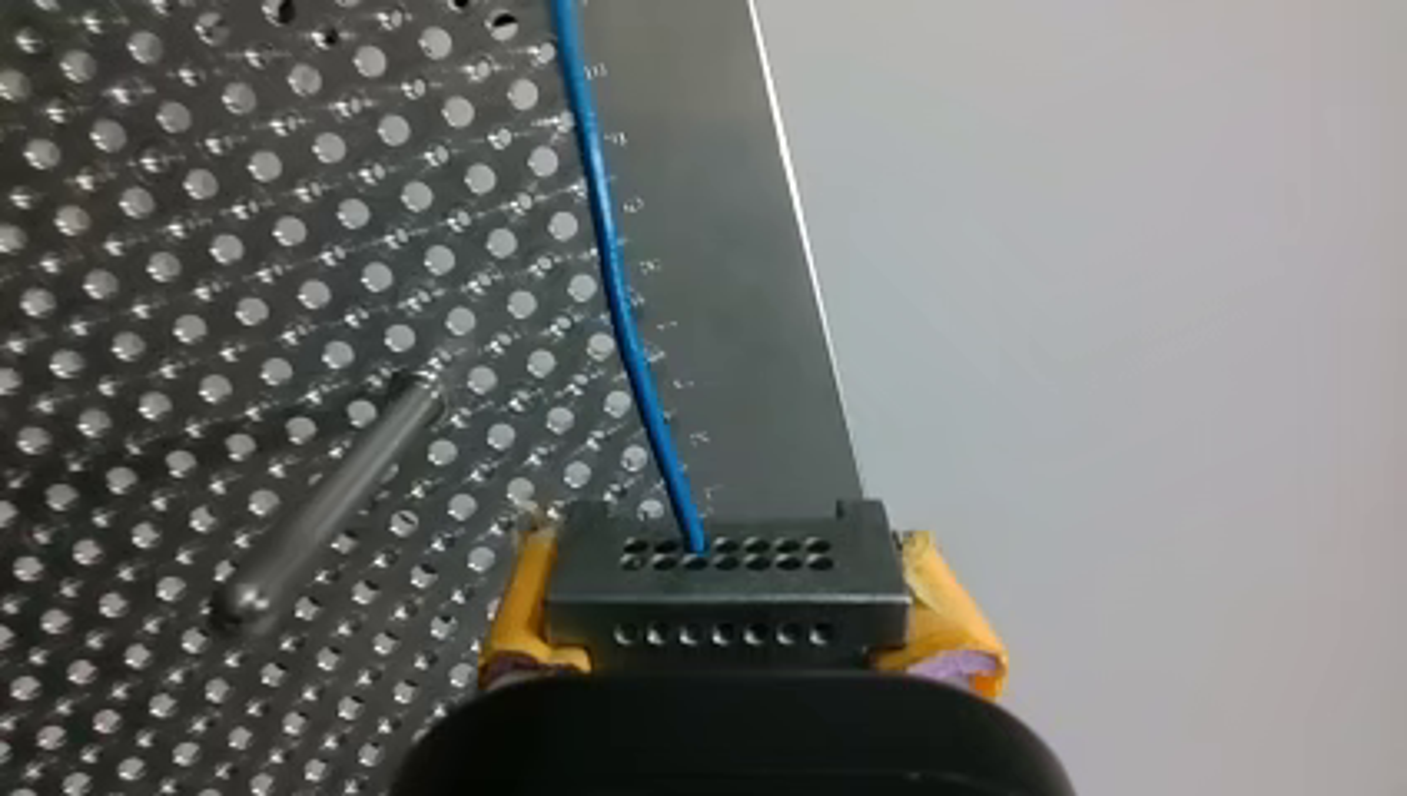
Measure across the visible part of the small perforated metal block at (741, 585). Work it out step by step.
Actual size ~ 4.0 cm
Edge pixels: (548, 588), (900, 583)
Size in the image = sqrt((900 - 548)**2 + (588 - 583)**2) = 352 px
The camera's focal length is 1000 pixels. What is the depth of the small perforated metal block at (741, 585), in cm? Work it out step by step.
Distance = focal length * actual size / size in the image = 1000 * 4.0 / 352 = 11.4 cm
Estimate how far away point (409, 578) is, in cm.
34.0
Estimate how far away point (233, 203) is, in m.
0.30
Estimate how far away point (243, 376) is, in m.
0.32
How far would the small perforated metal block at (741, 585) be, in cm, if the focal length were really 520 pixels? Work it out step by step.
Distance = focal length * actual size / size in the image = 520 * 4.0 / 352 = 5.9 cm
